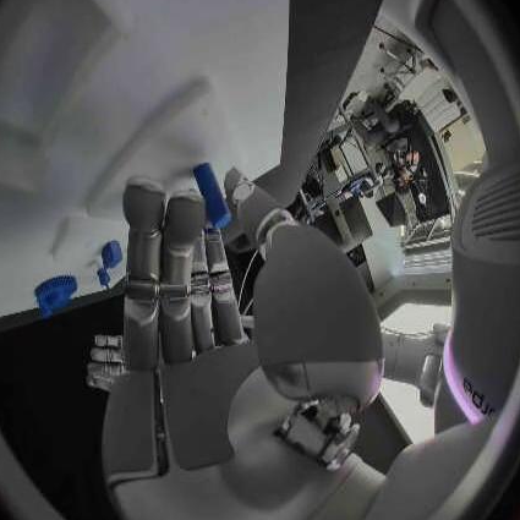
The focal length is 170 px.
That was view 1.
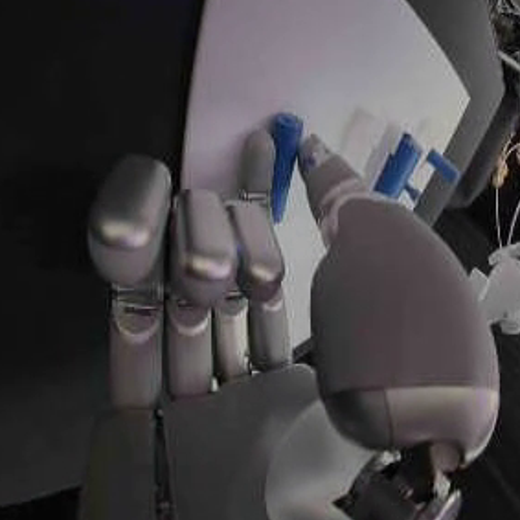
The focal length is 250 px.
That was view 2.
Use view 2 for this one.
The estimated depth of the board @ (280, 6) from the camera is 0.078m.
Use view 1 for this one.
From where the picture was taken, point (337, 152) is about 1.153m away.
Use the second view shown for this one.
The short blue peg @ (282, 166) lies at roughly 0.126m from the camera.
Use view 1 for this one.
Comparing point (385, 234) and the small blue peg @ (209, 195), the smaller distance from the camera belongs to the small blue peg @ (209, 195).
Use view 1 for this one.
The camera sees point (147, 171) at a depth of 0.090m.
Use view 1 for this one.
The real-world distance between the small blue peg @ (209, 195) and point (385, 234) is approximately 3.966m.
